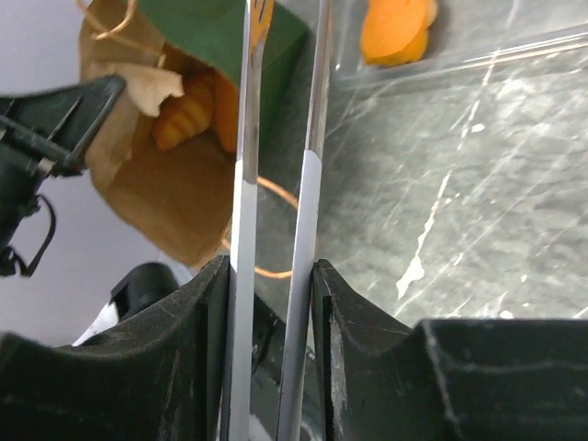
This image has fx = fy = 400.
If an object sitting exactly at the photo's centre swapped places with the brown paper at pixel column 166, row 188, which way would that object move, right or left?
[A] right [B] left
B

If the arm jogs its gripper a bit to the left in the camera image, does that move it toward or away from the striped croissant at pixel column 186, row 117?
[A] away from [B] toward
B

